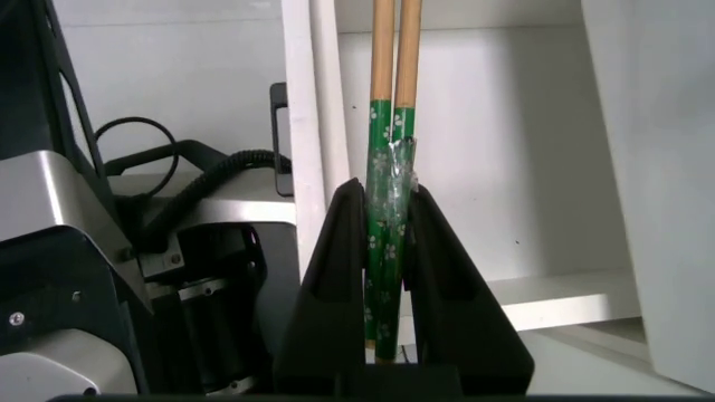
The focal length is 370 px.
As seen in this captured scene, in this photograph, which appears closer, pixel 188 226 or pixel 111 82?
pixel 188 226

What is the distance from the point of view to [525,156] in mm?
366

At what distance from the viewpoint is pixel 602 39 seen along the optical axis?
0.211m

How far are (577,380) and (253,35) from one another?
0.745m

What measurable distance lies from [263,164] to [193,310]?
233mm

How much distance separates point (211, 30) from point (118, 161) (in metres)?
0.357

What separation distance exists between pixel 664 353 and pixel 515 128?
9.26 inches

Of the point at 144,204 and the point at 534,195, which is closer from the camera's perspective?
the point at 534,195

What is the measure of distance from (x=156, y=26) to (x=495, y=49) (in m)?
0.684

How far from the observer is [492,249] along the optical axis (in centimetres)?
35.3

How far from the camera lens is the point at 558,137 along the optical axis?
0.366 m

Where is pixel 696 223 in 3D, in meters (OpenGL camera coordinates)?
(0.161, -0.010, -0.169)

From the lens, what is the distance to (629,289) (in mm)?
238

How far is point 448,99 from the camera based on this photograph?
1.231 ft

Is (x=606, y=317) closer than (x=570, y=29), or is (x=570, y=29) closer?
(x=606, y=317)

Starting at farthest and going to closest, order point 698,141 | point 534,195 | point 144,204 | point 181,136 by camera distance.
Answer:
point 181,136 → point 144,204 → point 534,195 → point 698,141

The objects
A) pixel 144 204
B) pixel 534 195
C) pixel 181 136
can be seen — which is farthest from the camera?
pixel 181 136

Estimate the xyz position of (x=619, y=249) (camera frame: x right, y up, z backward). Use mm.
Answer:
(259, -46, -350)

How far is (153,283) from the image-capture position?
516mm

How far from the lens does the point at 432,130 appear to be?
0.374 metres

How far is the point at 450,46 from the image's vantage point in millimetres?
379

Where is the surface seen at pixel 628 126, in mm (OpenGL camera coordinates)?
(153, 42, -200)

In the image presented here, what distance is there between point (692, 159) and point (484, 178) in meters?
0.199
